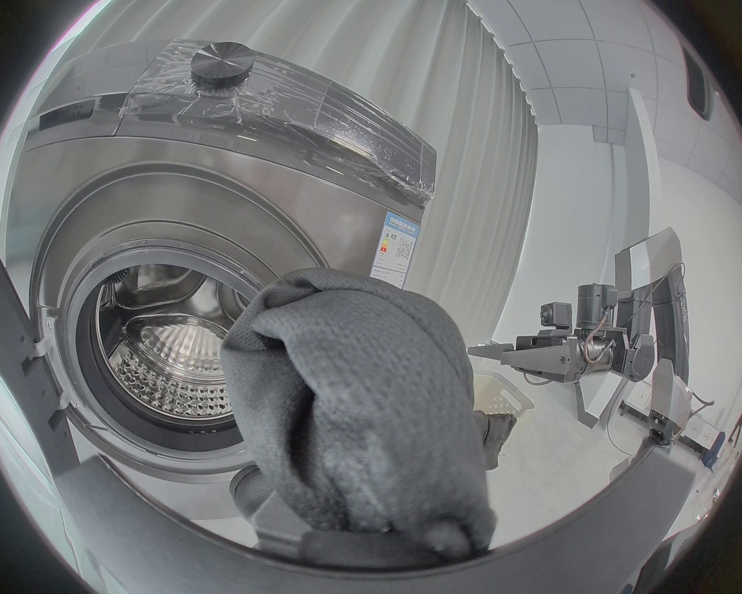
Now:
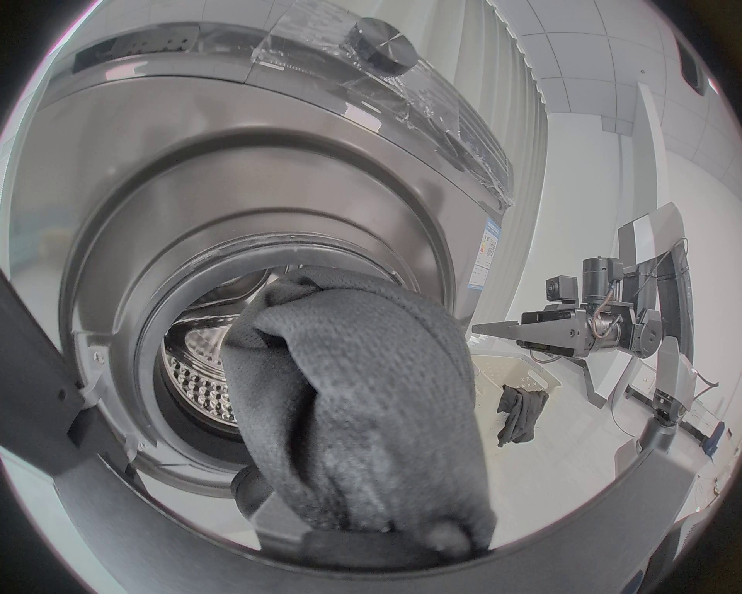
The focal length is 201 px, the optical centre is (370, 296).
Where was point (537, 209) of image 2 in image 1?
[525, 226]
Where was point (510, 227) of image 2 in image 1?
[492, 245]
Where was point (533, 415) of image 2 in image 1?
[494, 442]
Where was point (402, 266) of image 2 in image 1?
[255, 266]
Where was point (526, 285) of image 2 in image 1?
[514, 304]
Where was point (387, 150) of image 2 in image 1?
[219, 155]
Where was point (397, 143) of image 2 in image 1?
[230, 147]
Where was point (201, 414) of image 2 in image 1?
[120, 392]
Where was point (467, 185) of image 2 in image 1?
[339, 177]
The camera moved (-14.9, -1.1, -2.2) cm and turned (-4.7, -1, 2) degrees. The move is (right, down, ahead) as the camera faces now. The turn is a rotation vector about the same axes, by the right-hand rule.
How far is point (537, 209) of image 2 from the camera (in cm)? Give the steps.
In image 1: (525, 226)
Lens distortion: too large to triangulate
Depth by eye: about 173.8 cm
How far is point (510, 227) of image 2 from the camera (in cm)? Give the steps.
In image 1: (492, 245)
Lens distortion: too large to triangulate
Depth by eye: about 130.4 cm
